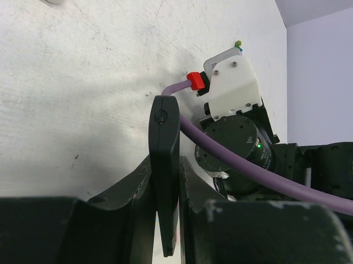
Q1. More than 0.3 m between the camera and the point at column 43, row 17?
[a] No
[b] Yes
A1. [a] No

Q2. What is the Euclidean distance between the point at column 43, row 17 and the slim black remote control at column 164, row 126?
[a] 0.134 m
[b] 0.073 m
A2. [a] 0.134 m

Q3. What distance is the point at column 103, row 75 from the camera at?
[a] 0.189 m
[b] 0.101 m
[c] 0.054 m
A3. [a] 0.189 m

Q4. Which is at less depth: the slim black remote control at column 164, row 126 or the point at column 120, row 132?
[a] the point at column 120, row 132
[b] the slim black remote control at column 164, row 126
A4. [b] the slim black remote control at column 164, row 126

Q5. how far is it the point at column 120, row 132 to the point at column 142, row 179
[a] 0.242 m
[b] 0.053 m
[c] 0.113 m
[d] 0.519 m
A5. [c] 0.113 m

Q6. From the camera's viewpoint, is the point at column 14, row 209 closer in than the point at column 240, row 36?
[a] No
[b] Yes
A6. [b] Yes

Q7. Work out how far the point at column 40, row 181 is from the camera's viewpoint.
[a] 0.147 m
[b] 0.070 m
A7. [a] 0.147 m

